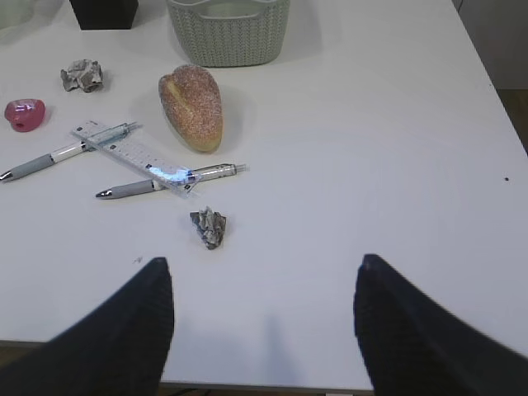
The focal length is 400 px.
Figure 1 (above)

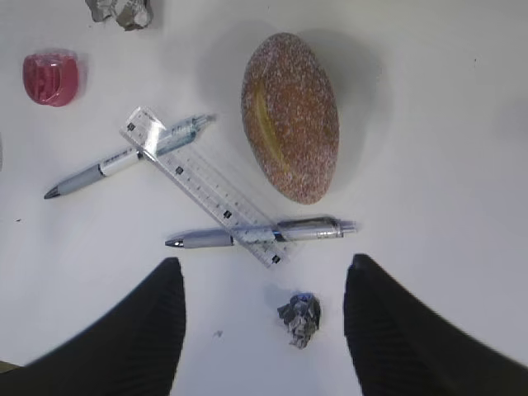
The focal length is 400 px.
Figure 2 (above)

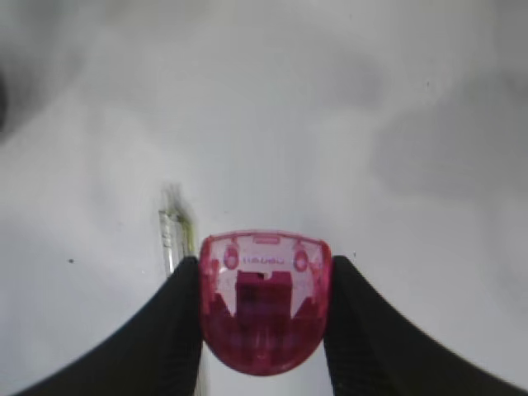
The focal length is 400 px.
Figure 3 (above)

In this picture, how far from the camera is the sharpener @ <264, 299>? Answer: 106 millimeters.
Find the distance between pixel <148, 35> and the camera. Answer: 216 millimeters.
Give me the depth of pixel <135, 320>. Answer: 83 millimeters.
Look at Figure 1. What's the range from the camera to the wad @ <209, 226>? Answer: 359 millimeters.
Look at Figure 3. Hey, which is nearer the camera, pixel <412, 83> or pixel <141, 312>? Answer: Pixel <141, 312>.
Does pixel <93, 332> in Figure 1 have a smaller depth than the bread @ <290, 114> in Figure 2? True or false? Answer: True.
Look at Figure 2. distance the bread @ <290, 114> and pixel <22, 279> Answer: 270 millimeters.
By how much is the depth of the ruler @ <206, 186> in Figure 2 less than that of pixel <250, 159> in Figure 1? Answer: 122 millimeters.
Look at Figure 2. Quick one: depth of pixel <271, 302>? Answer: 320 millimeters.
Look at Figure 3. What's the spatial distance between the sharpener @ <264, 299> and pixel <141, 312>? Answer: 32 millimeters.
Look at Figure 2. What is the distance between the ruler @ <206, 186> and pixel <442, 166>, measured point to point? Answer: 175 millimeters.
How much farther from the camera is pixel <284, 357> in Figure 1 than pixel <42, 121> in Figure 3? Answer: 83 millimeters.
